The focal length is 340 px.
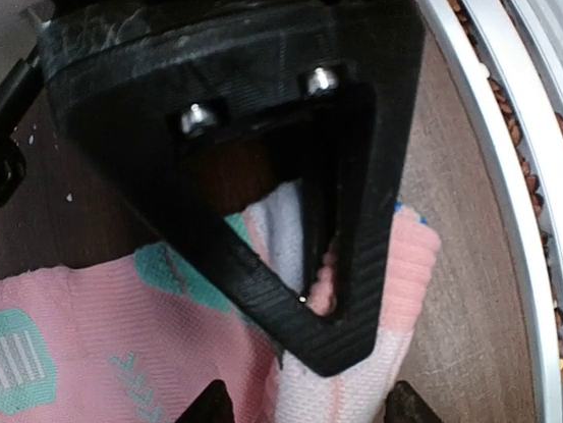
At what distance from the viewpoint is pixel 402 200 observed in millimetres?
117

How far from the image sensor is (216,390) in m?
0.09

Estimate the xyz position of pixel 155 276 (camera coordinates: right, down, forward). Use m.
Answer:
(-0.047, 0.024, 0.119)

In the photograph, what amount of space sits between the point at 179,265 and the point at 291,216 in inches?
1.80

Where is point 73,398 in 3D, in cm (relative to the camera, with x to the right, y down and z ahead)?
(-9.5, 8.2, 12.0)

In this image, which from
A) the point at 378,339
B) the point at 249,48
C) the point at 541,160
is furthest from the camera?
the point at 541,160

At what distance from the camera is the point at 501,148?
115 mm

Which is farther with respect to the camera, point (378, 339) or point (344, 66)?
point (378, 339)

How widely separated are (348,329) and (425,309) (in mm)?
53

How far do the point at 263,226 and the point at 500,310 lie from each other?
0.10m

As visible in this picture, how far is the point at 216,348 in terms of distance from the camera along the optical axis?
0.11 metres

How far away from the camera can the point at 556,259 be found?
109 millimetres

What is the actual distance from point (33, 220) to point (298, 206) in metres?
0.12

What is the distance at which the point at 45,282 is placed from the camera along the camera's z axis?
0.12 meters

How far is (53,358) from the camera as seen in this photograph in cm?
12.0

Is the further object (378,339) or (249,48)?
(378,339)

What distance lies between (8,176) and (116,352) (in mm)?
80

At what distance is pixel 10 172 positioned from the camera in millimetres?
72

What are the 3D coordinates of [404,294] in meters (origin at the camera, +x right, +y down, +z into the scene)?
(0.031, 0.021, 0.082)

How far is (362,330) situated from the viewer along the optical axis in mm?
76

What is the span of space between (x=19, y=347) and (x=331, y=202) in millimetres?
153

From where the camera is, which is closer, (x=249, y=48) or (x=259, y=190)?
(x=249, y=48)

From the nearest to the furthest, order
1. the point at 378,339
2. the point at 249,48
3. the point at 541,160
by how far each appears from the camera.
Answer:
the point at 249,48 < the point at 378,339 < the point at 541,160
